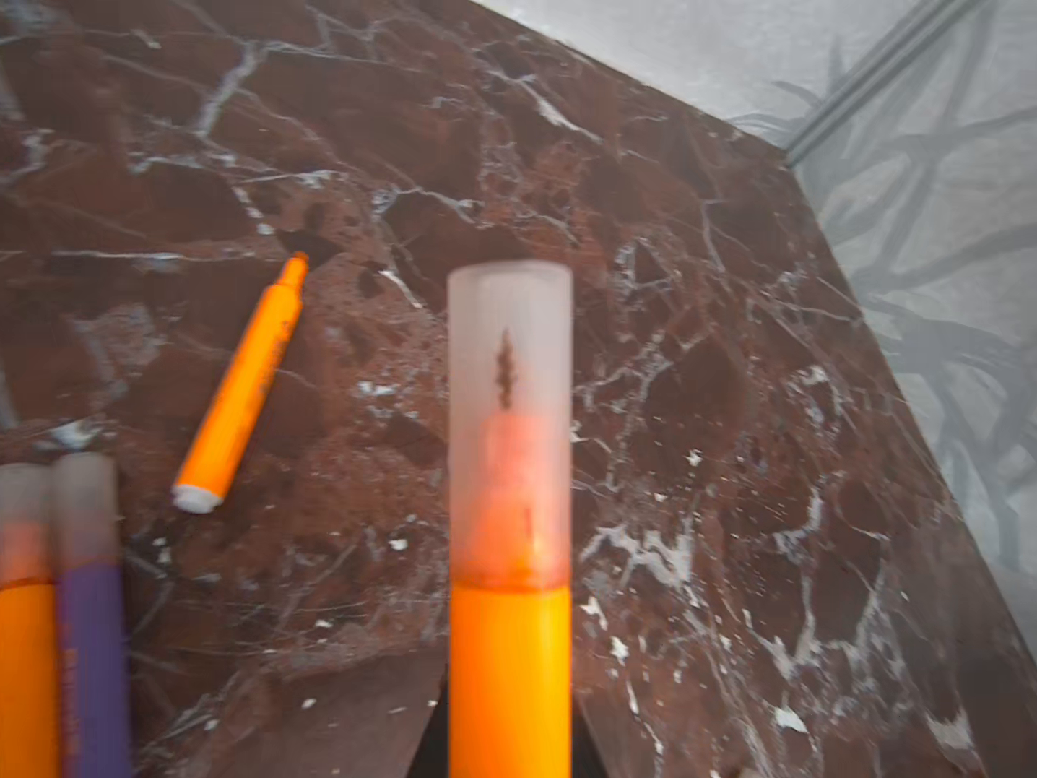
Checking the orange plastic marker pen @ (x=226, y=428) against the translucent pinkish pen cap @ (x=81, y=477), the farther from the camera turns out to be the orange plastic marker pen.
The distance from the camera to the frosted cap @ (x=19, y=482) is 15 centimeters.
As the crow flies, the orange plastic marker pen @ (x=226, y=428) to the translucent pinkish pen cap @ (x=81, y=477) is 4 centimeters.
